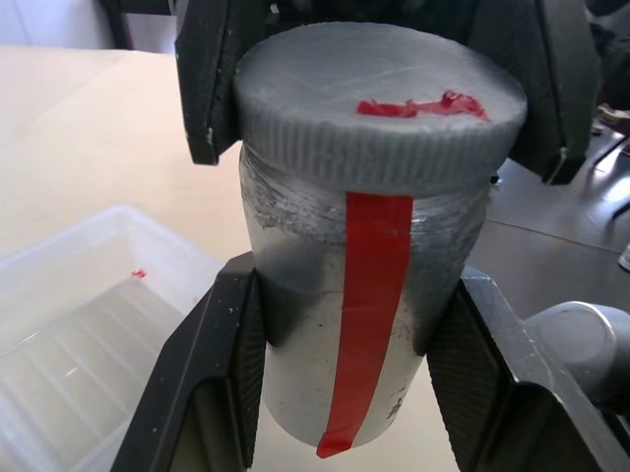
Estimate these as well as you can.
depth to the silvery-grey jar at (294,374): 8.4 cm
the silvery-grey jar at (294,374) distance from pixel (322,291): 2.9 cm
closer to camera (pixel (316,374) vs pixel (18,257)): pixel (316,374)
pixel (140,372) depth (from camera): 18.0 cm
